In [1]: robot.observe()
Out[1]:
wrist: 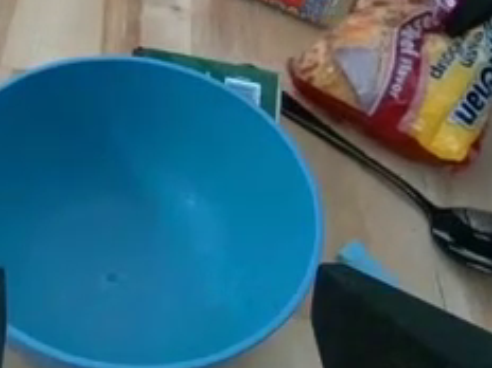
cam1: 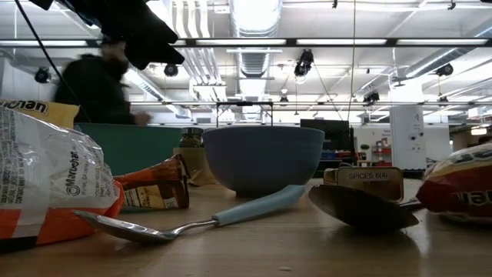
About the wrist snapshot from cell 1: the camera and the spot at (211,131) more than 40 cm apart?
Nope.

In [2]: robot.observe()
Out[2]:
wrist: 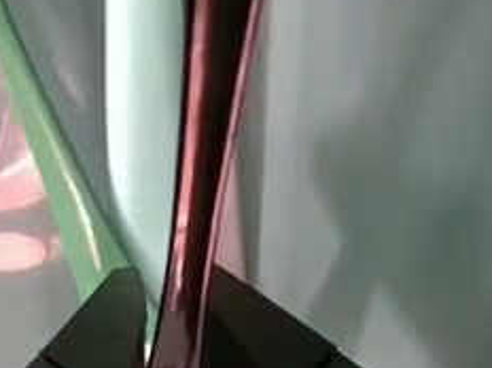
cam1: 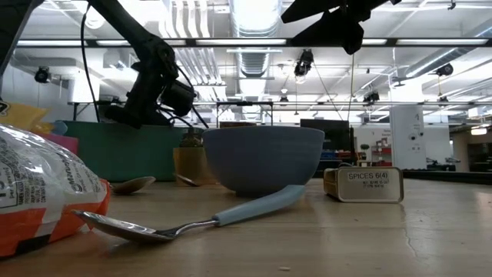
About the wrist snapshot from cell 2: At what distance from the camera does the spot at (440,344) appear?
20.3 cm.

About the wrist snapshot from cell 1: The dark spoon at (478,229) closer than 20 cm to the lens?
Nope.

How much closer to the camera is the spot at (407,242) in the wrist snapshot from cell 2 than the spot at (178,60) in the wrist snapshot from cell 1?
19.6 cm.

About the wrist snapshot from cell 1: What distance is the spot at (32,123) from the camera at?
29.2 cm.

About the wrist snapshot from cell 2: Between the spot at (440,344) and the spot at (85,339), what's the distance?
14.7 cm.

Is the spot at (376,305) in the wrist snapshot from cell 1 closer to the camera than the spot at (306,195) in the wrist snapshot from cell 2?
Yep.

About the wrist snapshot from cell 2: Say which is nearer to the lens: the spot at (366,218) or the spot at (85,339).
The spot at (85,339).

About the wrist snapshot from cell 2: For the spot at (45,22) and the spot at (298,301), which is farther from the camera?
The spot at (298,301).

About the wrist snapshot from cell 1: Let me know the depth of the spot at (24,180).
29.6 cm.

